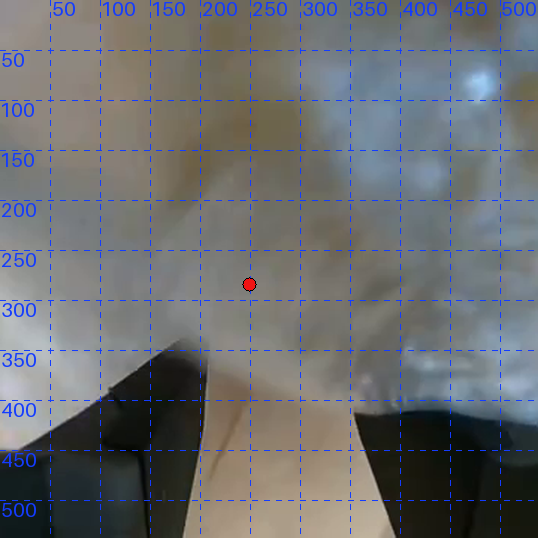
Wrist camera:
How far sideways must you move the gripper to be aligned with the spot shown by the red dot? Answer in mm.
Left by 7 mm.
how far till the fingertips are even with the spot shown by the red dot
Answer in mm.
12 mm.
